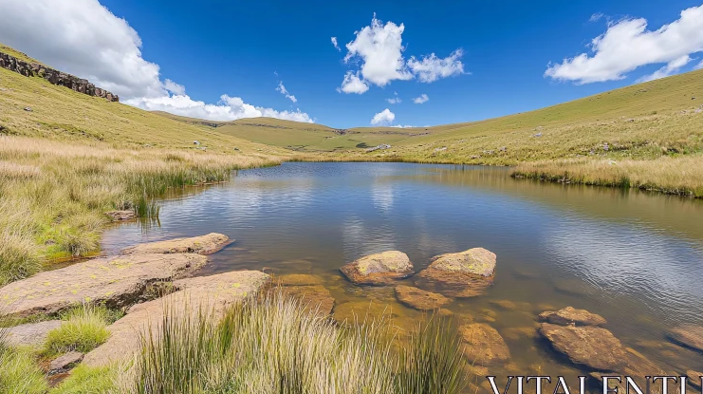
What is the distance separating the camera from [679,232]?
11.5 meters

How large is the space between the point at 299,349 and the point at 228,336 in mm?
1159

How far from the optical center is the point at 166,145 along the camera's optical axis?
190 feet

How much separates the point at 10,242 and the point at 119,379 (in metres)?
6.26

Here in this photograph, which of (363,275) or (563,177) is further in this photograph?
(563,177)

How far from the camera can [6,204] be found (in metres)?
8.53

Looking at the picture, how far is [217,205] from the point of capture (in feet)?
57.1

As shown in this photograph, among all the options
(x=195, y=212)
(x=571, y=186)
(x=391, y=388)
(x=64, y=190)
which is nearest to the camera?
(x=391, y=388)

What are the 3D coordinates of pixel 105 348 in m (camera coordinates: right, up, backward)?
(-3.10, -1.92, -4.00)

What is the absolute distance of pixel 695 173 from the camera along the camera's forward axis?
1897 centimetres

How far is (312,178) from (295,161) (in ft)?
144

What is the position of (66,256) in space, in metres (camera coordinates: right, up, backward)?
(-7.52, -1.58, -8.36)

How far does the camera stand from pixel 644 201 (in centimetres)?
1775

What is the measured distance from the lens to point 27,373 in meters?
3.21

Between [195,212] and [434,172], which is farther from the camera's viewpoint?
[434,172]

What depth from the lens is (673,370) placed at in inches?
176

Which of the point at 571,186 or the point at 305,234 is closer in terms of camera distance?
the point at 305,234

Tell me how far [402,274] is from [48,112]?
231 ft

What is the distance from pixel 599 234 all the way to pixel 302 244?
11489 mm

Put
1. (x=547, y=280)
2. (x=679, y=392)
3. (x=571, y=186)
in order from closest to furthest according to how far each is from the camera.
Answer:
(x=679, y=392), (x=547, y=280), (x=571, y=186)

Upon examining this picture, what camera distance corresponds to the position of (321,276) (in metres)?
8.17

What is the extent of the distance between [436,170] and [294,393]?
1835 inches

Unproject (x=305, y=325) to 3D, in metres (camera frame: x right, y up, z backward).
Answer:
(-0.50, -1.40, -3.36)
